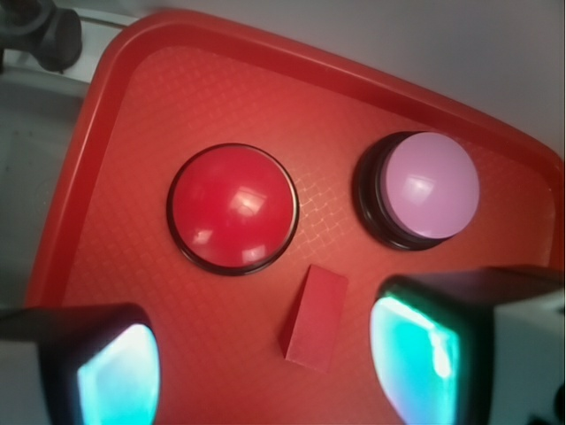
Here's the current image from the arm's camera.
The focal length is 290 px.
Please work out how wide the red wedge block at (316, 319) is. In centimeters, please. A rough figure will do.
It's about 3 cm across.
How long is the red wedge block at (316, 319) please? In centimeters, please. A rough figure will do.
6 cm, roughly.
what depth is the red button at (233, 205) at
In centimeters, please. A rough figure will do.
Close to 17 cm.
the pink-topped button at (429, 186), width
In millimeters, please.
Roughly 82 mm.
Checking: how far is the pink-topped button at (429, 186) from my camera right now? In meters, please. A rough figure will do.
0.18 m or so.
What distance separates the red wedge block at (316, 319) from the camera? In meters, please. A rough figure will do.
Looks like 0.19 m.
